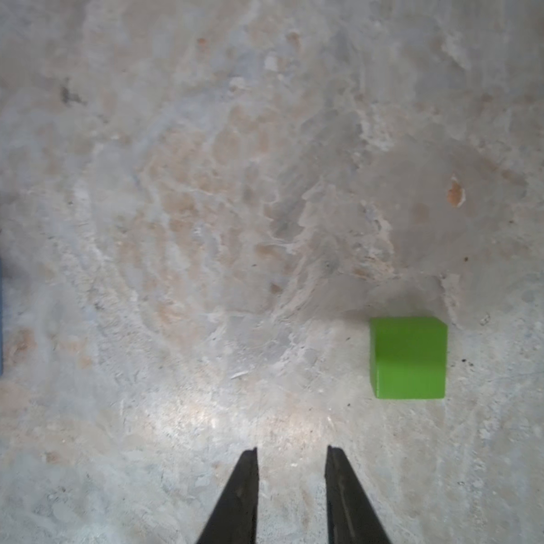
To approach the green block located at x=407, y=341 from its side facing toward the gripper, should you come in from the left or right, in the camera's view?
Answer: left
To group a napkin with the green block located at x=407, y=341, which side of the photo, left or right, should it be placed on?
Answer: right
